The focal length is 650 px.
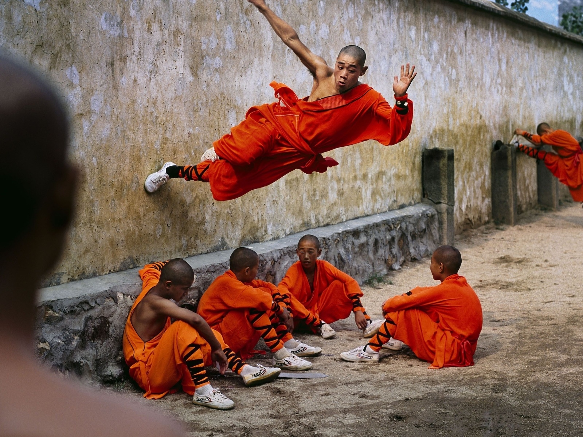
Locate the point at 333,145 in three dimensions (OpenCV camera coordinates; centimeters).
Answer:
(29, -50, 446)

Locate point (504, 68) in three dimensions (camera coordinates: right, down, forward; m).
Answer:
(3.71, -2.62, 11.30)

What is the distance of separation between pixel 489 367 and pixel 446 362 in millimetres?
289

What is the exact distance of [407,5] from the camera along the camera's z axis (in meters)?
8.38

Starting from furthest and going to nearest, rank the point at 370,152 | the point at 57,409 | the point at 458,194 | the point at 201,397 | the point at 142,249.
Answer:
the point at 458,194, the point at 370,152, the point at 142,249, the point at 201,397, the point at 57,409

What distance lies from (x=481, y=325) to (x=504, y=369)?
0.37 meters

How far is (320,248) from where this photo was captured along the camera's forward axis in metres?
6.12

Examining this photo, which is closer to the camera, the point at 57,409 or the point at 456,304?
the point at 57,409

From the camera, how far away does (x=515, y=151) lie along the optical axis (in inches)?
435

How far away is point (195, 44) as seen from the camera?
5.00 m

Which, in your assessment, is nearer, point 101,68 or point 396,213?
point 101,68

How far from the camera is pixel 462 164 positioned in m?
9.83

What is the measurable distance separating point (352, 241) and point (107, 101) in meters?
3.51

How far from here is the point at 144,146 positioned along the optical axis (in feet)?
15.0

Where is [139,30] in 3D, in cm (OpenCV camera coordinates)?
(-105, -130, 447)

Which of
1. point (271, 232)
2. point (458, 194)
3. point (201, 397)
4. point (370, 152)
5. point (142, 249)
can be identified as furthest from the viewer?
point (458, 194)

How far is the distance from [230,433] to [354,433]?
2.08 ft

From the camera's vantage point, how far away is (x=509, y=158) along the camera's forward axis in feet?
35.4

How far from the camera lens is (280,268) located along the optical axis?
19.1 ft

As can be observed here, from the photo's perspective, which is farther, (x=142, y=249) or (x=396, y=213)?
(x=396, y=213)

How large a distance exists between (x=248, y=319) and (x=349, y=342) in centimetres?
108

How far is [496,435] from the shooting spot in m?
3.22

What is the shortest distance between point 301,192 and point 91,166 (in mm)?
2711
